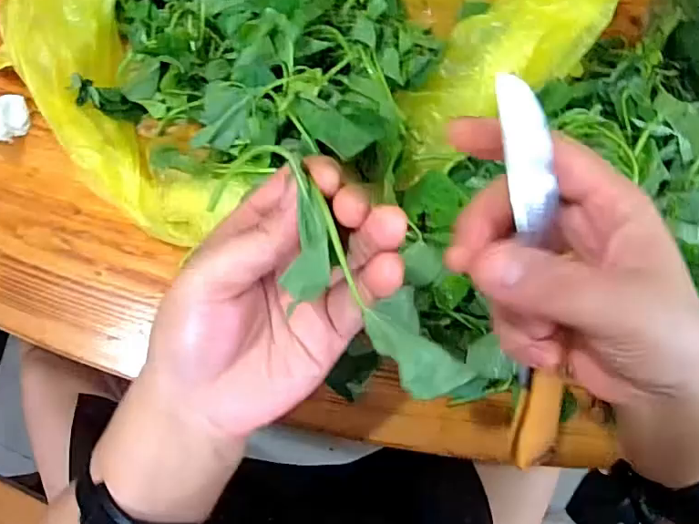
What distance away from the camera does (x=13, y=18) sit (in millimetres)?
376

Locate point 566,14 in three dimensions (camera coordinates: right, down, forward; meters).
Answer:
(0.160, -0.175, 0.357)

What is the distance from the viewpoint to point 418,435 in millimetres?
375

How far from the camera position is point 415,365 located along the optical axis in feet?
0.678

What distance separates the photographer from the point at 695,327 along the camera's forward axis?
198 mm

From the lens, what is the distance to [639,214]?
0.200 meters

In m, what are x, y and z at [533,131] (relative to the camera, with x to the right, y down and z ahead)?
(0.069, -0.048, 0.199)

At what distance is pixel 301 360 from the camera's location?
246 mm

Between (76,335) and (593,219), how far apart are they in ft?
1.157

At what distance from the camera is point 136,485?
0.244 metres

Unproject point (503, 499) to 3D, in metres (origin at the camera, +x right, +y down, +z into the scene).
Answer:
(0.170, 0.276, 0.583)

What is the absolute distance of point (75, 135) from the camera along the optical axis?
0.382 meters

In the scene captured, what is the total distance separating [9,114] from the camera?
1.387 ft

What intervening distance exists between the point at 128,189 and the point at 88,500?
0.228m
